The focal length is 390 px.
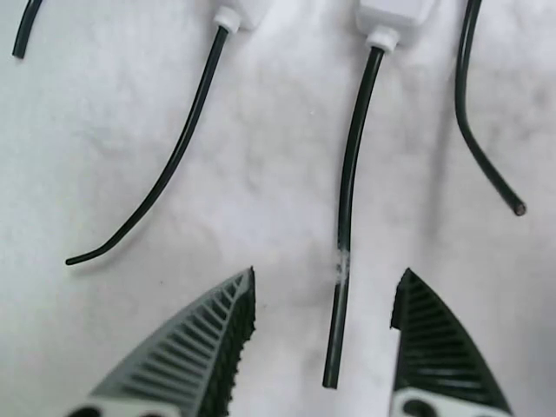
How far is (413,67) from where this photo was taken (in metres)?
0.146

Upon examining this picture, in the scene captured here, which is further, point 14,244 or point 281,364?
point 14,244

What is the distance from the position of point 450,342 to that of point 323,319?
0.059m

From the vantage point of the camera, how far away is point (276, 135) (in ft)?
0.512

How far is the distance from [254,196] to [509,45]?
0.349ft

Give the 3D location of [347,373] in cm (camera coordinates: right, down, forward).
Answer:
(2.9, 6.2, 14.6)

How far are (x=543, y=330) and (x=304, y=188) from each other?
0.095m

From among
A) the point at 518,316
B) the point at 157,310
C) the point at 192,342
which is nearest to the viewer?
the point at 192,342

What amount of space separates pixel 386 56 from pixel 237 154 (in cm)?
6.7

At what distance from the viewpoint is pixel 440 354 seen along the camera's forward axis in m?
0.091

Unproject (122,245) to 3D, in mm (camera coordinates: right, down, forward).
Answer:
(-63, 17, 168)

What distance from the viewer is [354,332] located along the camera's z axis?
5.75 inches

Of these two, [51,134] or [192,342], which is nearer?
[192,342]

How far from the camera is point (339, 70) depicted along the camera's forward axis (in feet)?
0.499

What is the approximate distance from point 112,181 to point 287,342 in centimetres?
10.0

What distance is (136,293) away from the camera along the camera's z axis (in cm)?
16.6

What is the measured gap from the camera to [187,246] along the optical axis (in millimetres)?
162

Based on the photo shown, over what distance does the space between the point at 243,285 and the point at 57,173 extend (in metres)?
0.111

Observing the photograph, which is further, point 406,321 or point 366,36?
point 366,36

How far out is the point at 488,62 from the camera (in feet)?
0.462

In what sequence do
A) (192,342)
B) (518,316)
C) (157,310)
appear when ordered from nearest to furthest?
1. (192,342)
2. (518,316)
3. (157,310)

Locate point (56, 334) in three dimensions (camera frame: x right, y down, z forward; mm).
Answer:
(-93, 57, 173)

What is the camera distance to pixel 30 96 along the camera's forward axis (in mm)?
184
